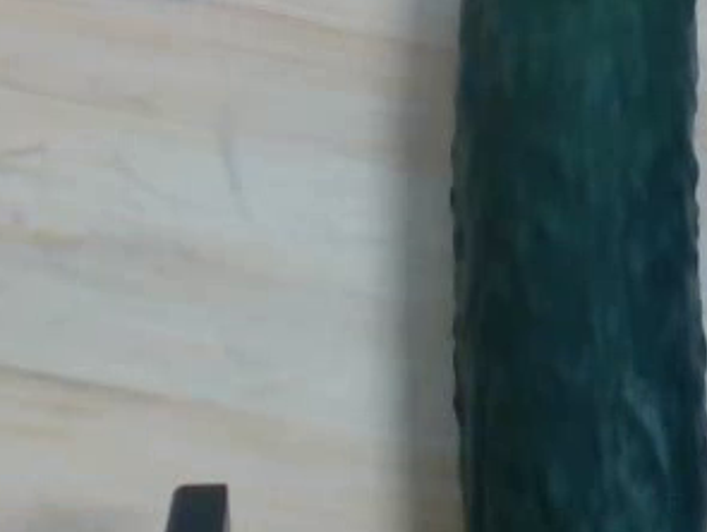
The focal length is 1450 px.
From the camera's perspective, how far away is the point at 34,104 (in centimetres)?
24.5

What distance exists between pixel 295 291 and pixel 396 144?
3.1 centimetres

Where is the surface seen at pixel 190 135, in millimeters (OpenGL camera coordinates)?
(-27, 22, -245)

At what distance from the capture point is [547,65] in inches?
8.56

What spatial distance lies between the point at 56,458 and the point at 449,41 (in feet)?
0.323

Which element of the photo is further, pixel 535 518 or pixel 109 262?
pixel 109 262

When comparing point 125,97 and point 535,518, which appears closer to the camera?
point 535,518

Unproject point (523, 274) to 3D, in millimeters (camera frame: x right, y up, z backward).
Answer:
(24, -1, -206)

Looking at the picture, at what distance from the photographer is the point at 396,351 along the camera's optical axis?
23.5cm

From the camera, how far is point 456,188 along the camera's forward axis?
0.741 feet

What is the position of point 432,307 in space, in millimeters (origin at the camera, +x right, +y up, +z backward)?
(13, -7, -238)

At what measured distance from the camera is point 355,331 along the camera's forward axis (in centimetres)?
23.6

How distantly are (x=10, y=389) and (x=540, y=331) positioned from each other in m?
0.085

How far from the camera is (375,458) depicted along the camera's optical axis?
0.229m

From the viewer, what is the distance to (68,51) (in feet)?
0.816

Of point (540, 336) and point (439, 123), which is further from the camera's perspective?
point (439, 123)

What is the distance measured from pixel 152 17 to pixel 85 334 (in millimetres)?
58

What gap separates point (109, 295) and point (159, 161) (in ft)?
0.082

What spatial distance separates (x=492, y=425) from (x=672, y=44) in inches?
2.58

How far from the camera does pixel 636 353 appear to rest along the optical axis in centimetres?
20.1

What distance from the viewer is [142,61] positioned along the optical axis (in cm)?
24.9
